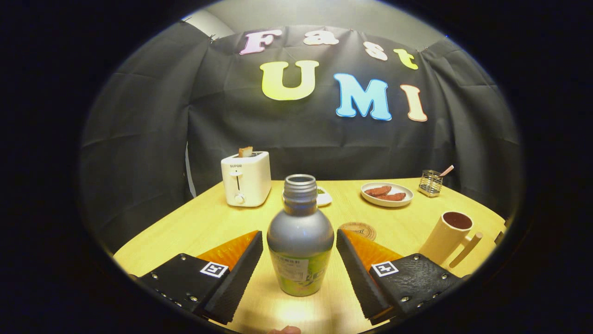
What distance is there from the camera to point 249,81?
639 mm

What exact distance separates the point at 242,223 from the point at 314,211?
29.3cm

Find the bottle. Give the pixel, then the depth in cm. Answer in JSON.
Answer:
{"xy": [300, 236], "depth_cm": 10.7}

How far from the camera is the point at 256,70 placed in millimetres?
623

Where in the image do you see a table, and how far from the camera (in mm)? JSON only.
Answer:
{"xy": [185, 227], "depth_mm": 293}

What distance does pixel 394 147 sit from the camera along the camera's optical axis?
28.85 inches

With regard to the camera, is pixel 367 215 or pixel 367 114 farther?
pixel 367 114

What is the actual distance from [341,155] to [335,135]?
0.119 m

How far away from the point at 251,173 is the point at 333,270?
0.326 meters

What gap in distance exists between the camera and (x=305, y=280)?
0.116 m

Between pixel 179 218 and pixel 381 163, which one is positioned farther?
pixel 381 163

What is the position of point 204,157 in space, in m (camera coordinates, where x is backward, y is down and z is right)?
(-0.745, -0.100, -0.554)

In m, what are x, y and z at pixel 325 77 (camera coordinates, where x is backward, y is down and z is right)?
(-0.648, -0.581, 0.133)

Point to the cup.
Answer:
(448, 236)

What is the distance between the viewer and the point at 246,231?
312 mm

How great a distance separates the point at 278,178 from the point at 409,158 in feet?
2.565

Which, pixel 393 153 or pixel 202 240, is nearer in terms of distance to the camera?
pixel 202 240

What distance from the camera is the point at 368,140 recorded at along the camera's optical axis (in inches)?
28.58

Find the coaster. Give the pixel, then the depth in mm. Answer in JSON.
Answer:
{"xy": [359, 229], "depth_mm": 307}

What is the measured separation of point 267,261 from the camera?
223 millimetres

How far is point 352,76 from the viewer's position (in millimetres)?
643
